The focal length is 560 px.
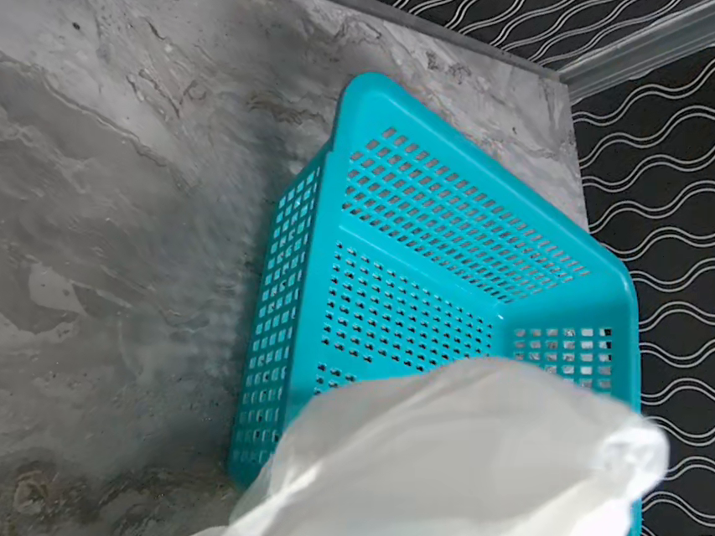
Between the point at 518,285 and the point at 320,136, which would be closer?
the point at 320,136

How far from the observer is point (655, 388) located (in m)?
0.755

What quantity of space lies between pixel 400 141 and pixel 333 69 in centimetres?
13.2

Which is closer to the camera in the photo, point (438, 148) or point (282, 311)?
point (282, 311)

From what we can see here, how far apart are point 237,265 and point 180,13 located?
0.529 ft

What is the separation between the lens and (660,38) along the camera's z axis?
29.63 inches

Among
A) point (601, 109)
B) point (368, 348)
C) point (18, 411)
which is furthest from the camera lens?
point (601, 109)

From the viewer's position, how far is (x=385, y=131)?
0.364 meters

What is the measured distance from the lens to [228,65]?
391 mm

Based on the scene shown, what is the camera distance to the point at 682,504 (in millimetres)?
727

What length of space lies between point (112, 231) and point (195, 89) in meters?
0.114

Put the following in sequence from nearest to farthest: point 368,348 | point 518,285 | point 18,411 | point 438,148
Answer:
1. point 18,411
2. point 438,148
3. point 368,348
4. point 518,285

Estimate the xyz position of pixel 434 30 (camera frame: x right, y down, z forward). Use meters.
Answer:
(0.070, -0.224, 0.612)

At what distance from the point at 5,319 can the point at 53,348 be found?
0.092 ft

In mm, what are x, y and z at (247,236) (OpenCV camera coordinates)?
(-78, -20, 380)

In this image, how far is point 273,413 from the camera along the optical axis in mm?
306

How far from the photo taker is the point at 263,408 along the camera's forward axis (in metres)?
0.318

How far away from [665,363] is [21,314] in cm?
72.2

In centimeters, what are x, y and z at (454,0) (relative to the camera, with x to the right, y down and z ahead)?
(8.7, -24.5, 59.8)

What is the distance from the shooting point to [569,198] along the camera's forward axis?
73.0 centimetres

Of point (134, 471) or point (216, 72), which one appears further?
point (216, 72)

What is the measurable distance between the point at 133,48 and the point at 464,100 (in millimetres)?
358

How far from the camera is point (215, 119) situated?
37.6cm
